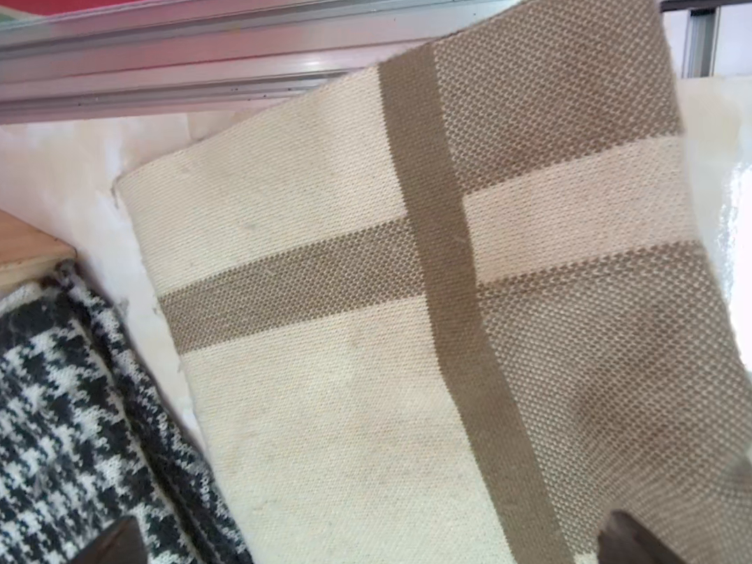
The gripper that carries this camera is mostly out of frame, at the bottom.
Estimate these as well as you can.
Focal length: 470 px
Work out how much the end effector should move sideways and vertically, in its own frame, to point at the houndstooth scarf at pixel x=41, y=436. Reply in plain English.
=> Move 176 mm left and 97 mm down.
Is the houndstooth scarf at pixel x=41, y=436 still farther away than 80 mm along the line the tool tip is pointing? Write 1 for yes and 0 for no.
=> 1
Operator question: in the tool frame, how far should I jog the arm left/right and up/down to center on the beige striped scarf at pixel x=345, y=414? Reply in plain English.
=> Shift 9 mm left and 55 mm down.
